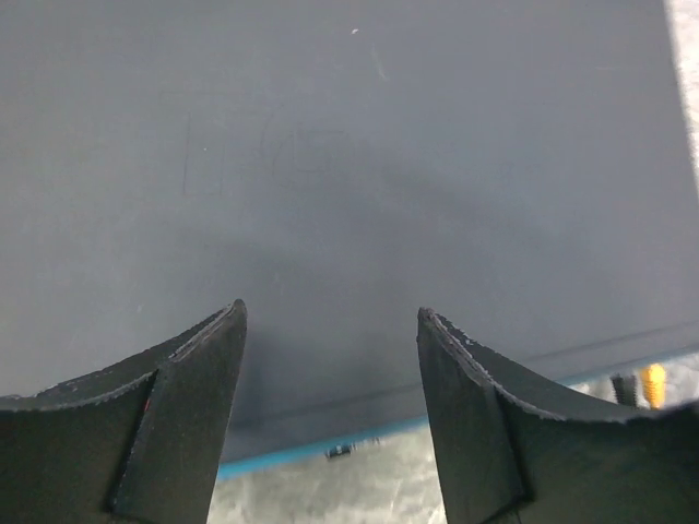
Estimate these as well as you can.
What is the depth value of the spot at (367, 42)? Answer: Approximately 22.5cm
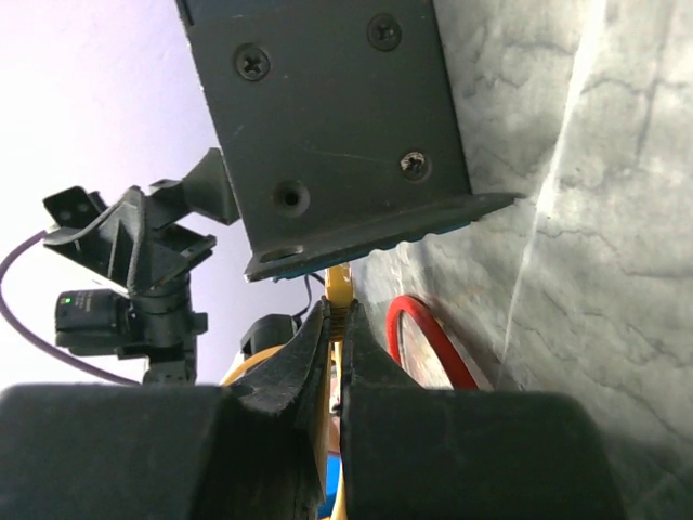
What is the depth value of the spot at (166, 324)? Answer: Approximately 42.9cm
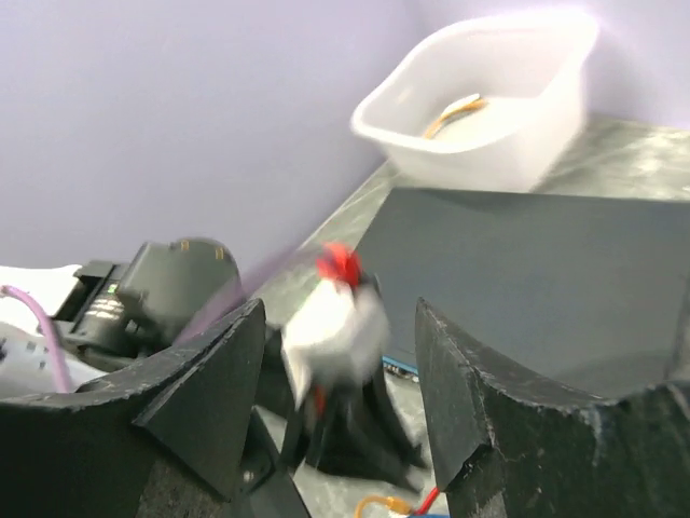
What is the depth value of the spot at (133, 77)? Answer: Approximately 64.3cm
